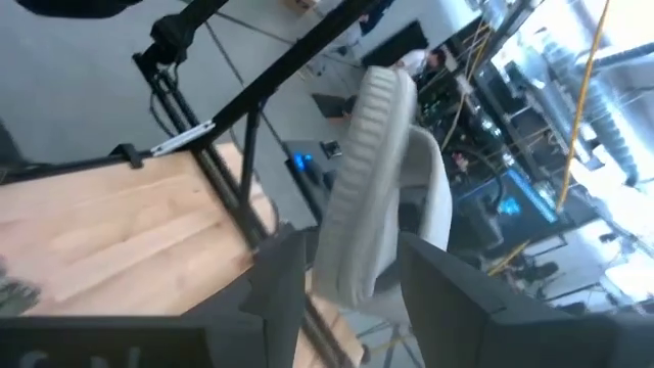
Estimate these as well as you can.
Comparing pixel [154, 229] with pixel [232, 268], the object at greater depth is pixel [232, 268].
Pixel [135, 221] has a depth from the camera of 0.639 m.
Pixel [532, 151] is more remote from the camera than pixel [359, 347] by 3.681 m.
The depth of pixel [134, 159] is 0.699 m.
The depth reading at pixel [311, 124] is 4.105 m.
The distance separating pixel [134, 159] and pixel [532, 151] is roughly 5.257 m.
